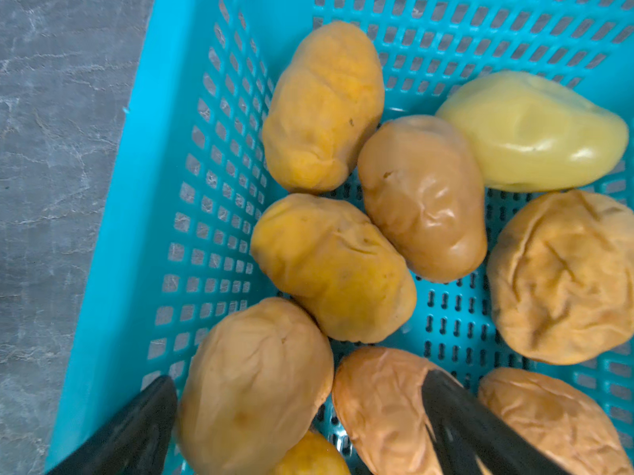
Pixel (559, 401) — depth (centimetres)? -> 13.7 cm.
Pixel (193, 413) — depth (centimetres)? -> 8.8 cm.
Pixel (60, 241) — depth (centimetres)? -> 17.3 cm.
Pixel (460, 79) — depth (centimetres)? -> 17.3 cm.
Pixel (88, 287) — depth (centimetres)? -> 7.6 cm.
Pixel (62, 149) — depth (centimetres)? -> 18.1 cm.
